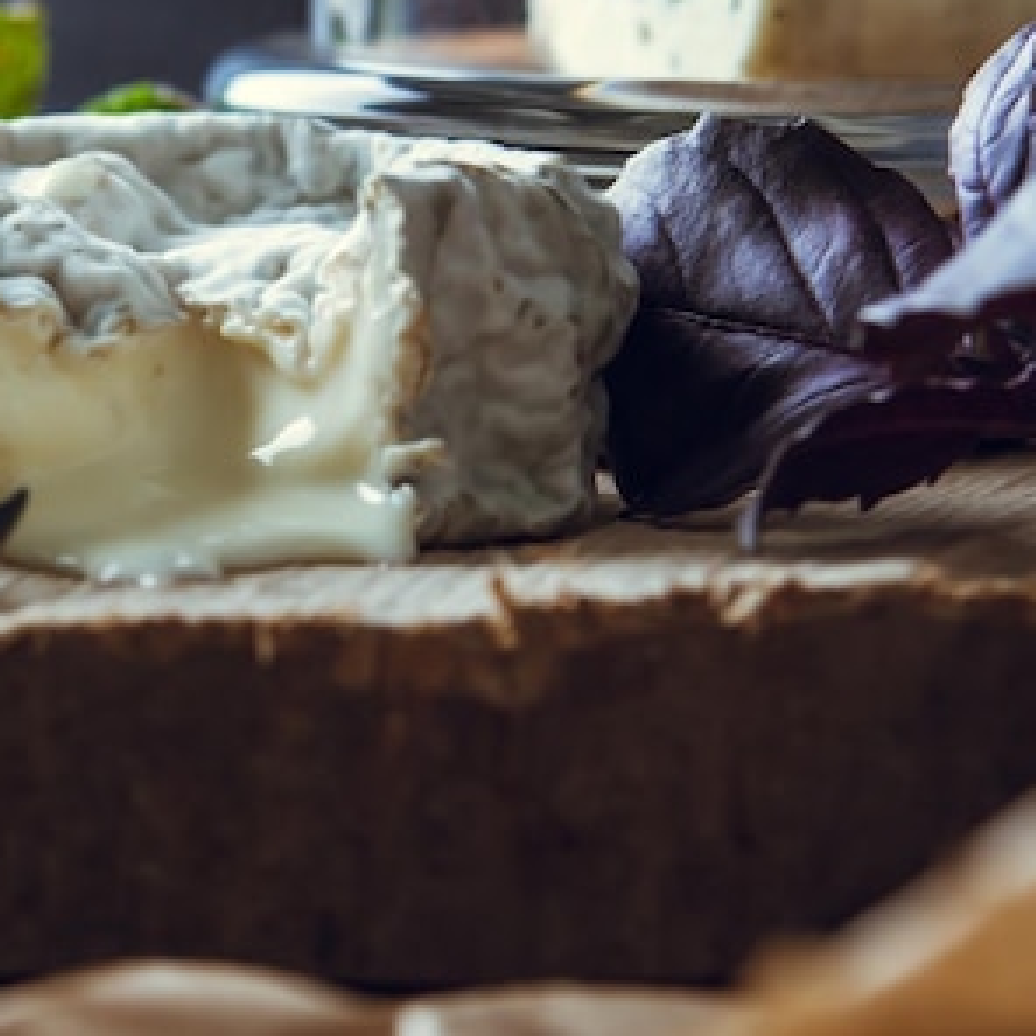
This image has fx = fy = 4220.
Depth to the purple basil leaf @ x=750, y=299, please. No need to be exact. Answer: I'd say 40cm.
